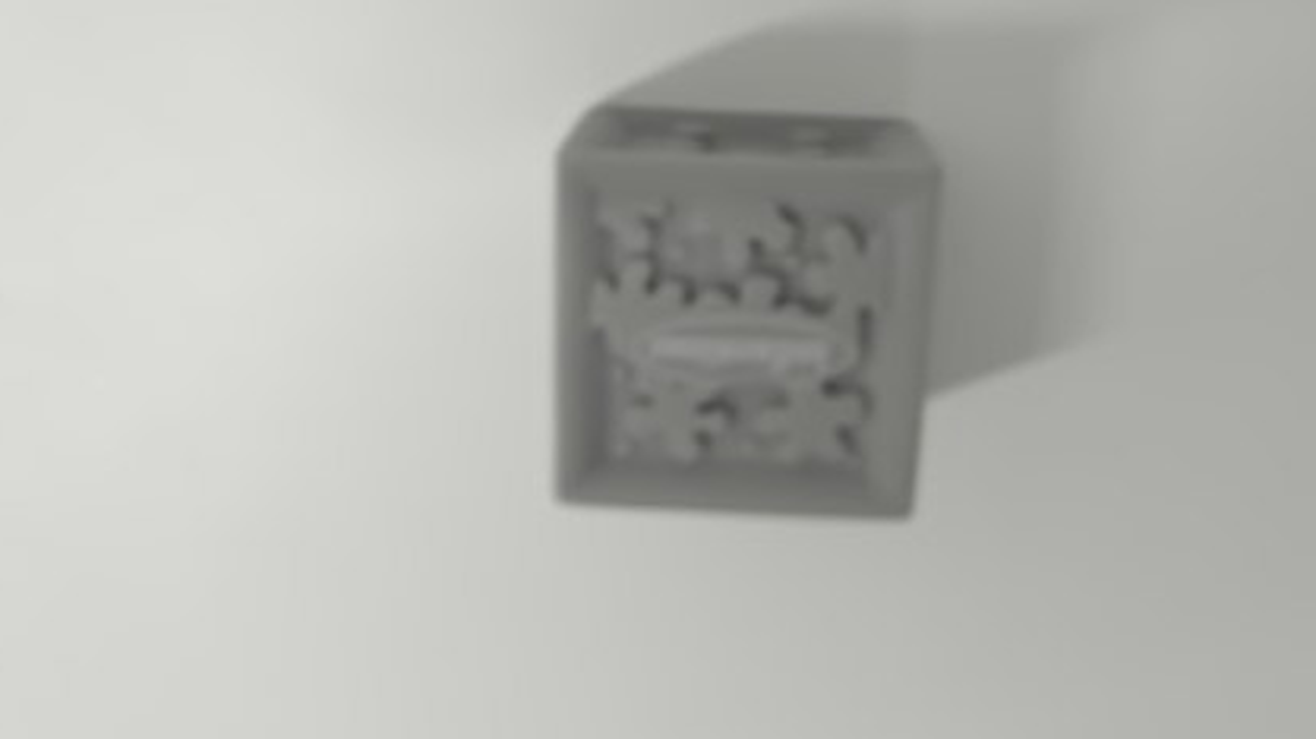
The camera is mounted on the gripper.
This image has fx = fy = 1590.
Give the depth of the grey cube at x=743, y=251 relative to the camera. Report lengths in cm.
23.1 cm
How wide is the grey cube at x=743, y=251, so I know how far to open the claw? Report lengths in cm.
5.3 cm
